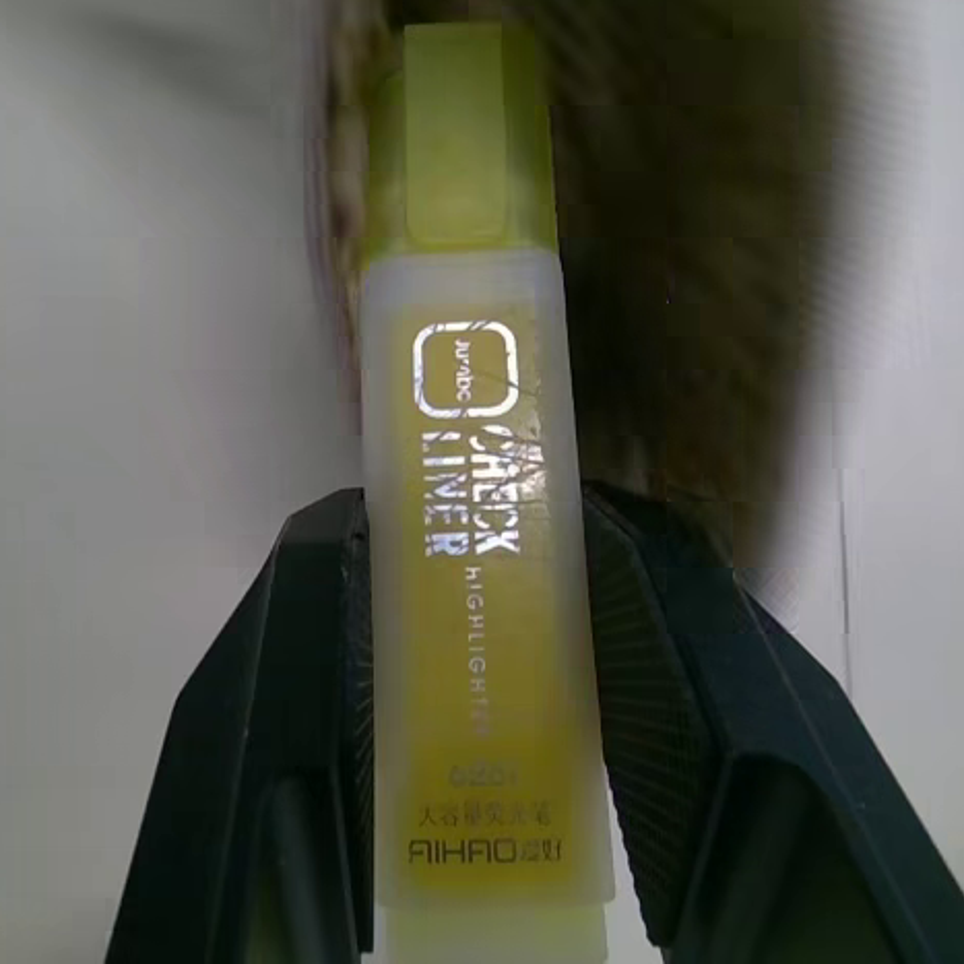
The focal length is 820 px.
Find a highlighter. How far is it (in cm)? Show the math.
Pixel: (475, 490)
Edge pixels: (365, 498), (578, 491)
Size in pixels = √((578 − 365)² + (498 − 491)²) = 213 px
Physical size ≈ 2.2 cm
Depth = focal length × physical size / size in pixels = 820 × 2.2 / 213 = 8.5 cm
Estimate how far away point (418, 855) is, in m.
0.08
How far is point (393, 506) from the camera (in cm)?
8.5
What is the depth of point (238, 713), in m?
0.06
